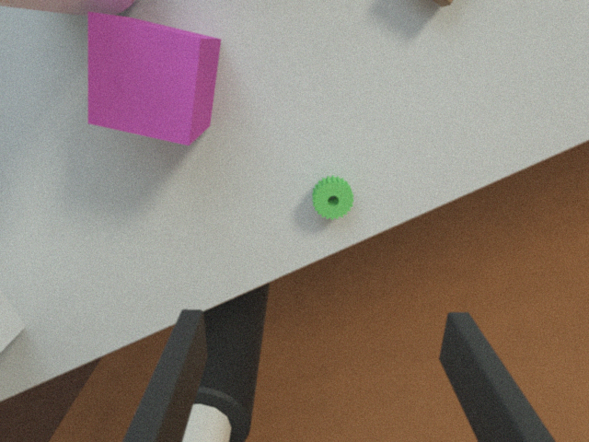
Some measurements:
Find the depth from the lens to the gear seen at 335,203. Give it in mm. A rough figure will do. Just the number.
272
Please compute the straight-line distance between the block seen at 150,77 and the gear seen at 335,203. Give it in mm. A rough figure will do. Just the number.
139
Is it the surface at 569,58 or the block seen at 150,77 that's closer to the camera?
block seen at 150,77
